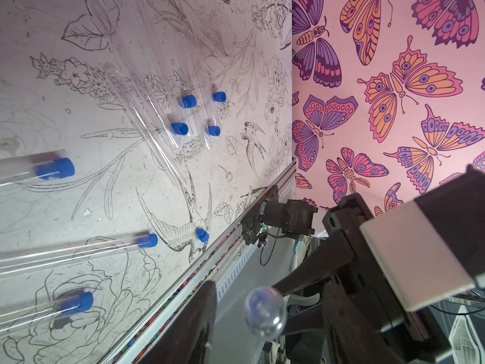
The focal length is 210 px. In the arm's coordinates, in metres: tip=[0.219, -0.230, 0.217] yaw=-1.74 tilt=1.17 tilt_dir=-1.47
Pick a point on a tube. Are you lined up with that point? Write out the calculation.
Tube: pixel (38, 258)
Where the gripper would land if lowered straight down: (49, 216)
Error right in the image ~ -0.012 m
Error up in the image ~ -0.030 m
Image right, in the arm's axes = (cos(yaw), sin(yaw)) = (cos(-1.74), sin(-1.74)) = (-0.168, -0.986)
Image up, in the arm's axes = (-sin(yaw), cos(yaw)) = (0.986, -0.168)
Move = error right * image right + error up * image up = -0.012 * (-0.168, -0.986) + (-0.030) * (0.986, -0.168) = (-0.028, 0.017) m
Target = tip + move = (0.219, -0.230) + (-0.028, 0.017) = (0.191, -0.213) m
Distance to move = sqrt((-0.028)**2 + 0.017**2) = 0.033 m
Lined up (within 0.02 m)? 0.033 >= 0.02, so no
